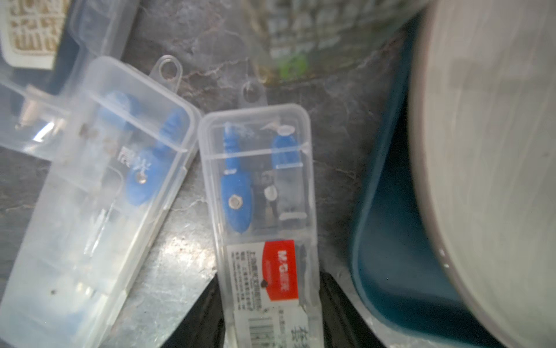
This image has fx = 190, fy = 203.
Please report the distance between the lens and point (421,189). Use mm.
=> 61 millimetres
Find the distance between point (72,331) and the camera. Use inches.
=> 3.6 inches
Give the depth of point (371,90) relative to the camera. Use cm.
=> 8.1 centimetres
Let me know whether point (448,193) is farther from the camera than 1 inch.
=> Yep
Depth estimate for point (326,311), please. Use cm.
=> 7.6 centimetres
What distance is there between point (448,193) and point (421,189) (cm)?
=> 1.3 centimetres
